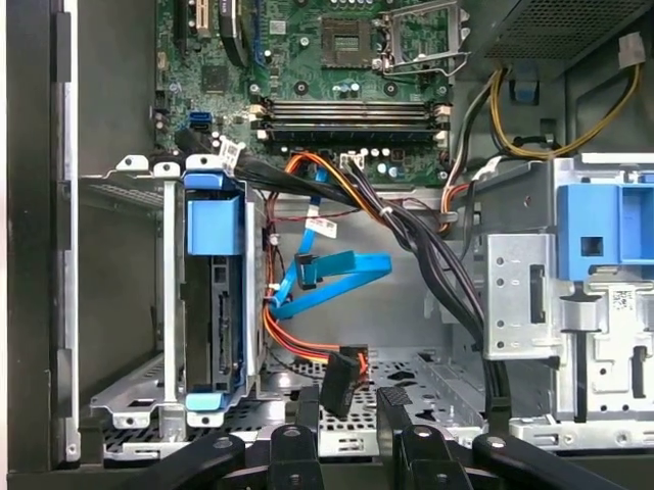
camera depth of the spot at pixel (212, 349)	7.9 inches
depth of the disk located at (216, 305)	7.9 inches
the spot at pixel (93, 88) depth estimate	9.1 inches
